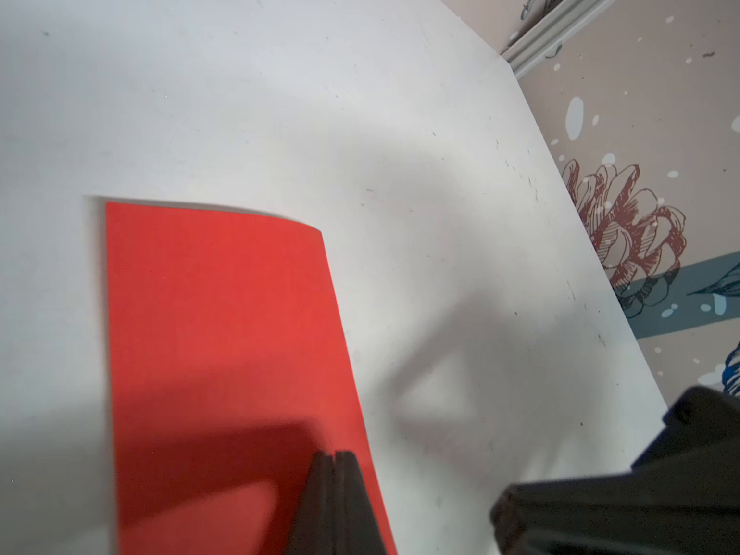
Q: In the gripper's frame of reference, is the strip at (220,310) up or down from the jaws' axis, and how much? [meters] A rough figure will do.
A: up by 0.04m
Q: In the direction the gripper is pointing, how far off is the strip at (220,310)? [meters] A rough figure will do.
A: about 0.02m
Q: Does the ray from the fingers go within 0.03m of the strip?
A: no
